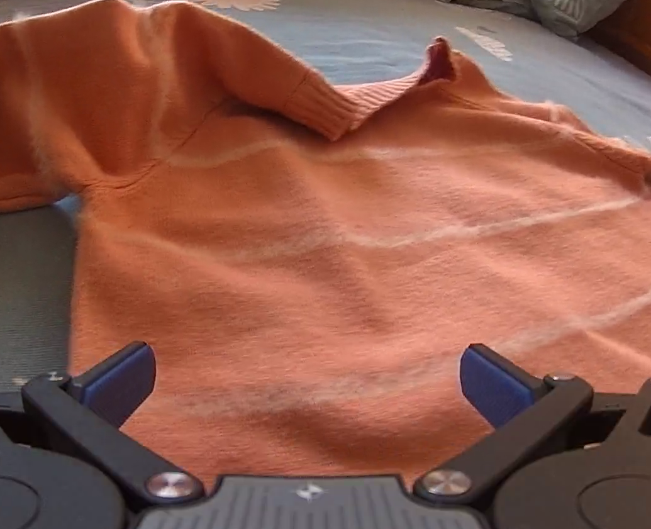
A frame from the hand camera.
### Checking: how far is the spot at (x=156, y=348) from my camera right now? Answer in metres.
I'd say 0.182 metres.

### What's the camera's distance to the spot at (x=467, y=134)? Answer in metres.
Its depth is about 0.371 metres.

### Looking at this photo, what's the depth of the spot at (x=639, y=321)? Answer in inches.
Close to 9.8 inches.

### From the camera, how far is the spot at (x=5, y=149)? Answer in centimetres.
The depth is 22.5 centimetres.

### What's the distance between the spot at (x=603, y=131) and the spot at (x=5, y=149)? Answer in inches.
About 23.5 inches apart.

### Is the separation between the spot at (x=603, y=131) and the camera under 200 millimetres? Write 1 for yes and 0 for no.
0

